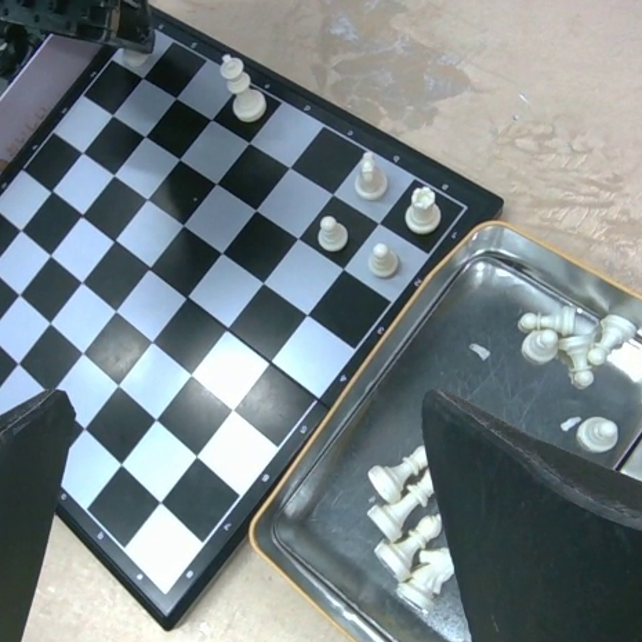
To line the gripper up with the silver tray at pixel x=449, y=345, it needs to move 11 centimeters right.
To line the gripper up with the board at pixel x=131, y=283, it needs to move 7 centimeters left.
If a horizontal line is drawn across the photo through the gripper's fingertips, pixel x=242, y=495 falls below it.
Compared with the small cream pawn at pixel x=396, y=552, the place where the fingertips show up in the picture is higher.
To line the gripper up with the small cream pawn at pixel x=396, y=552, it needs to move 7 centimeters right.
